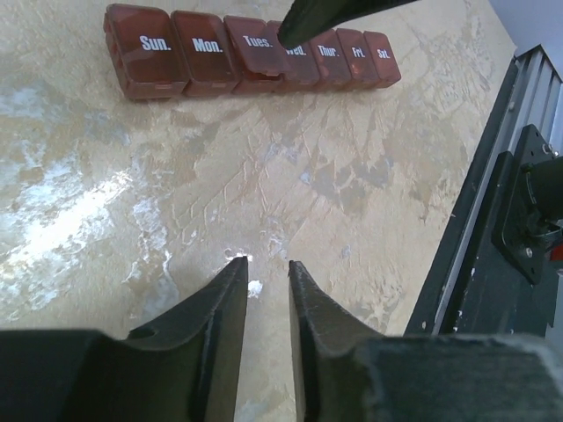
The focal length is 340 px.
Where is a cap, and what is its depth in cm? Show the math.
Location: (143, 46)
Edge pixels: (112, 59), (177, 40)
Size in pixels = √((177 − 112)² + (59 − 40)²) = 68 px
True size ≈ 3.1 cm
Distance = focal length × true size / size in pixels = 340 × 3.1 / 68 = 15.5 cm
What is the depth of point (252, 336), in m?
0.173
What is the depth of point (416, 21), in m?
0.339
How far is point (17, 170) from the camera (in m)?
0.135
